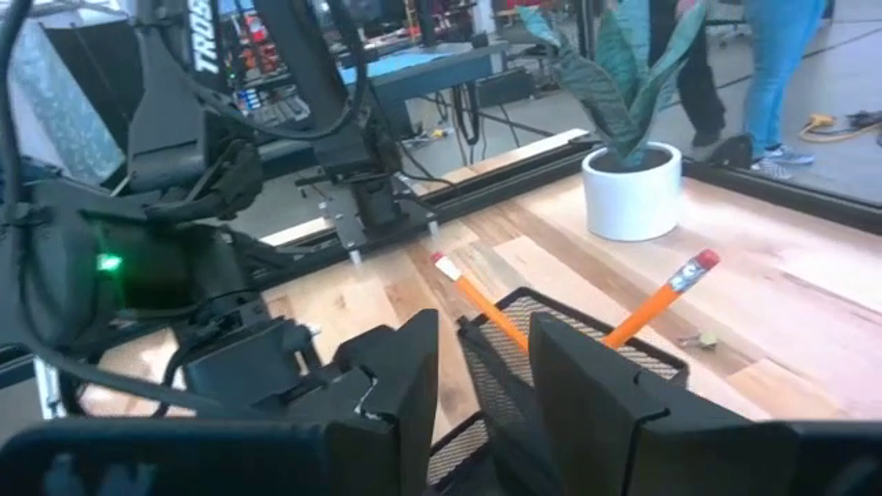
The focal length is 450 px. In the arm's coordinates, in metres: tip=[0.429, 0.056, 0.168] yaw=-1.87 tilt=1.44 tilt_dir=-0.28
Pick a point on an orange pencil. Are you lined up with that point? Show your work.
Orange pencil: at (696, 267)
Going straight down, the gripper lands: below the image
Gap right in the image ~ 0.081 m
Gap up in the image ~ 0.057 m
Image right, in the arm's axes = (cos(yaw), sin(yaw)) = (cos(-1.87), sin(-1.87)) = (-0.295, -0.956)
Image up, in the arm's axes = (-sin(yaw), cos(yaw)) = (0.956, -0.295)
Move = gap right * image right + gap up * image up = 0.081 * (-0.295, -0.956) + 0.057 * (0.956, -0.295) = (0.031, -0.094) m
Target = tip + move = (0.429, 0.056) + (0.031, -0.094) = (0.460, -0.038) m
Distance to move = sqrt(0.031**2 + (-0.094)**2) = 0.099 m
Lined up (within 0.02 m)? 0.099 >= 0.02, so no
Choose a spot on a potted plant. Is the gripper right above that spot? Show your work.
Potted plant: at (620, 88)
Going straight down, the gripper lands: below the image
Gap right in the image ~ 0.150 m
Gap up in the image ~ 0.338 m
Image right, in the arm's axes = (cos(yaw), sin(yaw)) = (cos(-1.87), sin(-1.87)) = (-0.295, -0.956)
Image up, in the arm's axes = (-sin(yaw), cos(yaw)) = (0.956, -0.295)
Move = gap right * image right + gap up * image up = 0.150 * (-0.295, -0.956) + 0.338 * (0.956, -0.295) = (0.279, -0.243) m
Target = tip + move = (0.429, 0.056) + (0.279, -0.243) = (0.708, -0.187) m
Distance to move = sqrt(0.279**2 + (-0.243)**2) = 0.370 m
Lined up (within 0.02 m)? 0.370 >= 0.02, so no
